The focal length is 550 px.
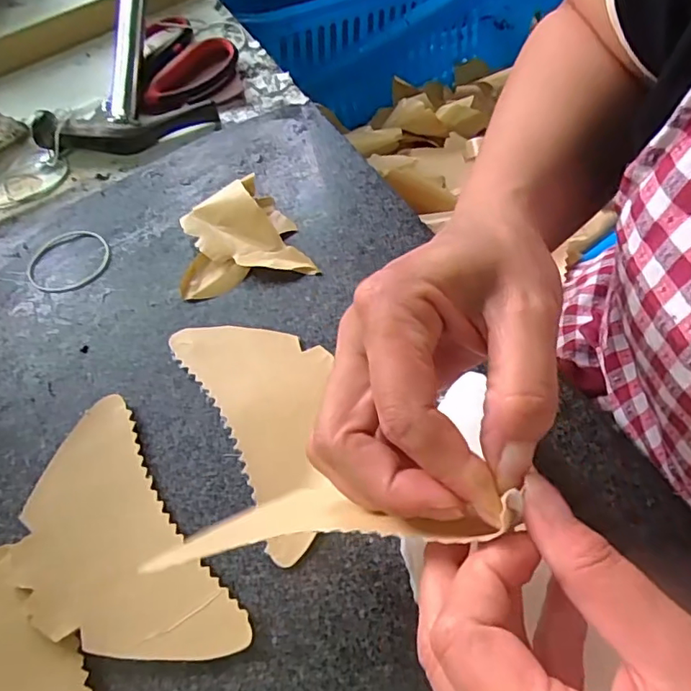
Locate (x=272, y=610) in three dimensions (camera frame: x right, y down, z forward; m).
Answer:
(-0.035, 0.127, 0.263)

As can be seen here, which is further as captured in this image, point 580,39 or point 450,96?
point 450,96

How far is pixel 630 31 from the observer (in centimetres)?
24.4

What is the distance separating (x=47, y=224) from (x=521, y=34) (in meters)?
0.65

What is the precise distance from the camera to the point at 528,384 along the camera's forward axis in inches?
6.83

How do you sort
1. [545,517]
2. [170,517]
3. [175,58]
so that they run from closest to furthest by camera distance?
[545,517]
[170,517]
[175,58]

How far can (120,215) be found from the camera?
39.5 cm

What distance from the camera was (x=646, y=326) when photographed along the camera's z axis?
22.3 cm

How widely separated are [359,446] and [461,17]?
0.71m

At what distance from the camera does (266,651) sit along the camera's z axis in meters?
0.26

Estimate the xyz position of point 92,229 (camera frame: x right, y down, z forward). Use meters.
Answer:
(-0.180, -0.082, 0.390)

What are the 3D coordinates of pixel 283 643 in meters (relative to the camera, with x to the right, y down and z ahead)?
(-0.029, 0.139, 0.256)

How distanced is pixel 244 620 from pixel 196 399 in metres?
0.12

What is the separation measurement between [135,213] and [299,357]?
0.17m

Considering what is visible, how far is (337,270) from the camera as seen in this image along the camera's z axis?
1.172 ft

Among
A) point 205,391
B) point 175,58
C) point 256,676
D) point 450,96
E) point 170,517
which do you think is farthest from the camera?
point 450,96

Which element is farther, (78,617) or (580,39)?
(580,39)

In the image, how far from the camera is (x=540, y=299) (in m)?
0.19

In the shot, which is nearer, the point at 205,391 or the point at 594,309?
the point at 205,391

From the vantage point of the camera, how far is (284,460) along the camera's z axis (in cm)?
29.4

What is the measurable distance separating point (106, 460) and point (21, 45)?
17.48 inches

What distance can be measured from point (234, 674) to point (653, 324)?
23.7 centimetres

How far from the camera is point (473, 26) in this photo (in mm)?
720
